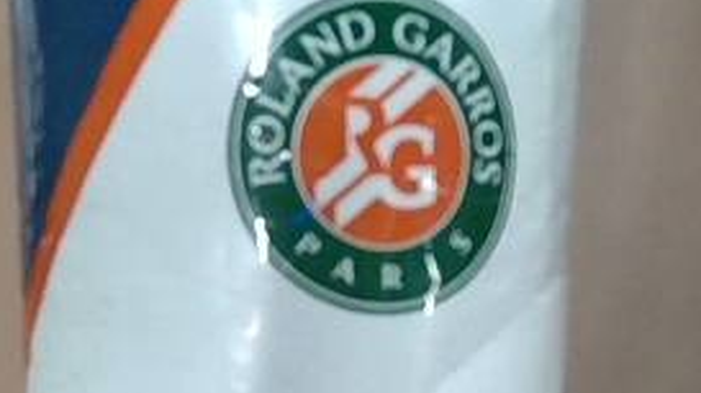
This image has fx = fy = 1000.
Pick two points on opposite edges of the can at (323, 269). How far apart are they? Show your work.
Real size: about 5.8 cm
Edges: (26, 269), (563, 269)
Apparent size = 563 - 26 = 537 px
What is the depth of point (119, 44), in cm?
9.6
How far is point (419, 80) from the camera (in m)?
0.10
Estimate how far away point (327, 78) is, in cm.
9.5
